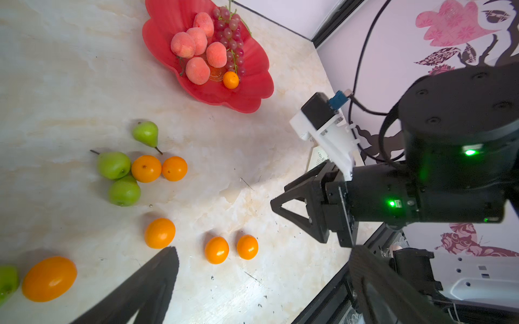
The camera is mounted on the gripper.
Input: Dragging the red bowl at (172, 14) to the left in the image: away from the centre or toward the centre?
Output: Away from the centre.
Input: What sign is the orange at (159, 235)'s horizontal offset from centre if rightward counts as positive, negative or positive?
Output: Negative.
